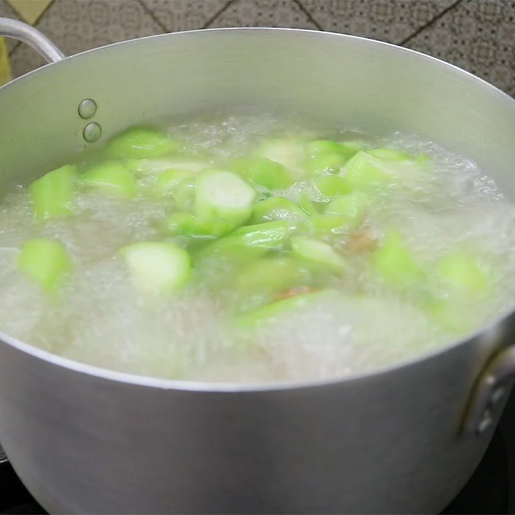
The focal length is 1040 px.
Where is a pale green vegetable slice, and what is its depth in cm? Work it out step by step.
Pixel: (250, 241)
Edges: (198, 256), (296, 228)
Size in pixels = √((296 - 198)² + (256 - 228)²) = 102 px
Real size ≈ 6.0 cm
Depth = focal length · real size / size in pixels = 1040 · 6.0 / 102 = 61.2 cm
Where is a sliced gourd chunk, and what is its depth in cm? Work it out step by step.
Pixel: (280, 308)
Edges: (235, 325), (333, 290)
Size in pixels = √((333 - 235)² + (325 - 290)²) = 104 px
Real size ≈ 5.5 cm
Depth = focal length · real size / size in pixels = 1040 · 5.5 / 104 = 55.0 cm
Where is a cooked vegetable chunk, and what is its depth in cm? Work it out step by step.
Pixel: (156, 266)
Edges: (120, 255), (189, 275)
Size in pixels = √((189 - 120)² + (275 - 255)²) = 72 px
Real size ≈ 4.1 cm
Depth = focal length · real size / size in pixels = 1040 · 4.1 / 72 = 59.2 cm
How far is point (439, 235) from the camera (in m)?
0.620
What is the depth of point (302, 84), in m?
0.752
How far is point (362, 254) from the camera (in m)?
0.608
